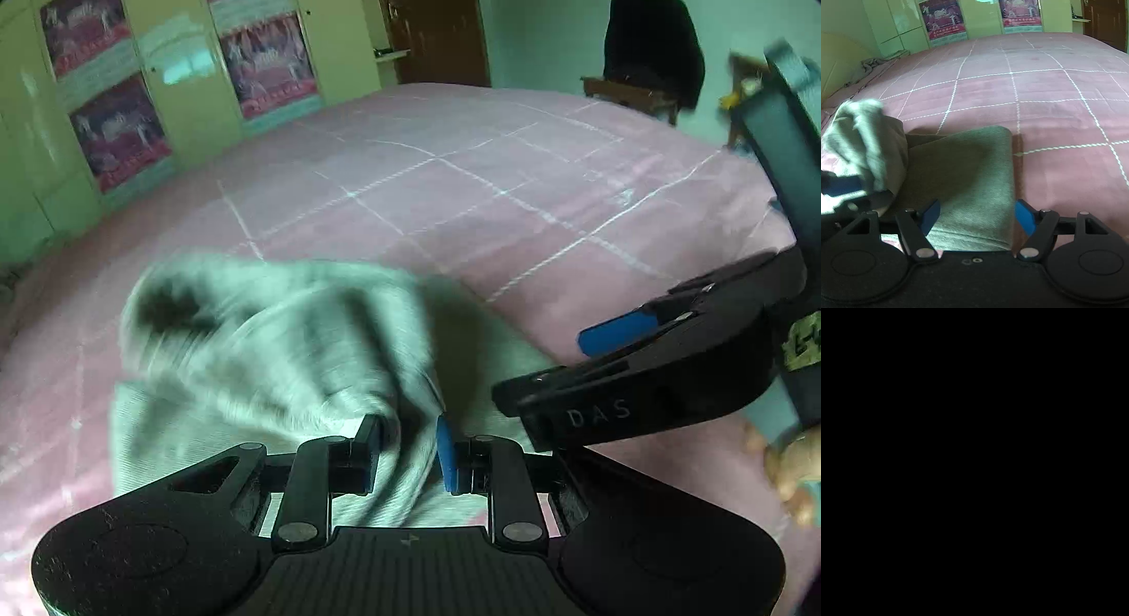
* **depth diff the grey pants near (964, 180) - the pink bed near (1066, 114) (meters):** -0.076
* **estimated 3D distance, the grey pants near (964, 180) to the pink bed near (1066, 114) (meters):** 0.226
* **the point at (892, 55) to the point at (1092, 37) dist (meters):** 2.473
